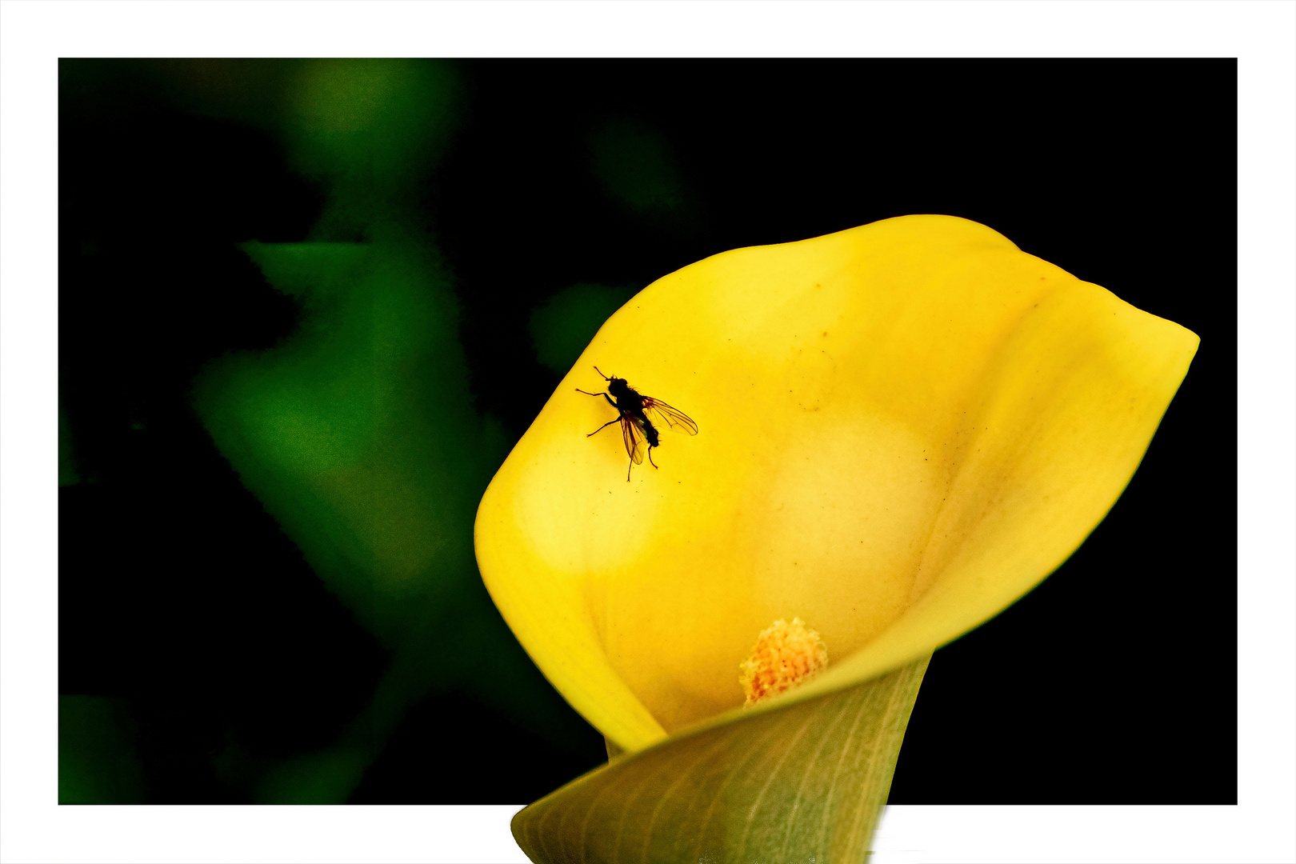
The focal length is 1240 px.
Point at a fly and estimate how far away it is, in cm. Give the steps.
Pixel: (639, 418)
Endpoints: (577, 387), (695, 434)
Size in pixels = sqrt((695 - 577)**2 + (434 - 387)**2) = 127 px
Physical size ~ 1.2 cm
Depth = focal length * physical size / size in pixels = 1240 * 1.2 / 127 = 11.7 cm
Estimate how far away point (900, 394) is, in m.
0.117
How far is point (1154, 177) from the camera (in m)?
0.141
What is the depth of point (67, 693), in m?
0.148
